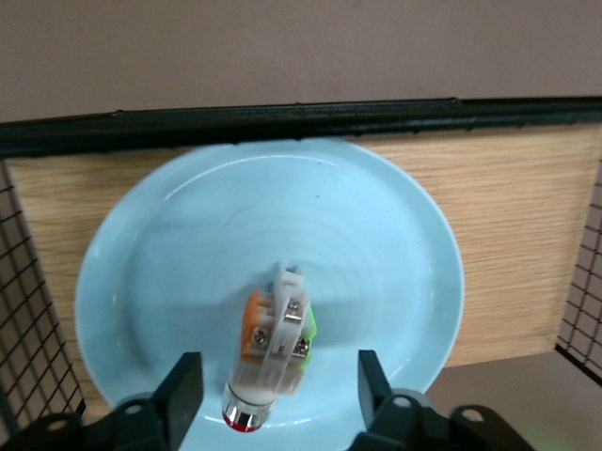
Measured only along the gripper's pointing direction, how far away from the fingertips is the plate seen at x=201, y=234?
around 1.4cm
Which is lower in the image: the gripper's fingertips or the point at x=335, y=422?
the point at x=335, y=422
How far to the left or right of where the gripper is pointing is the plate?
left by 3.8cm
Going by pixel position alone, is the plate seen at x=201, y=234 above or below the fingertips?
above
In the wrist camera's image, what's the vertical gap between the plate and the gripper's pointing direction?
up by 5.9cm
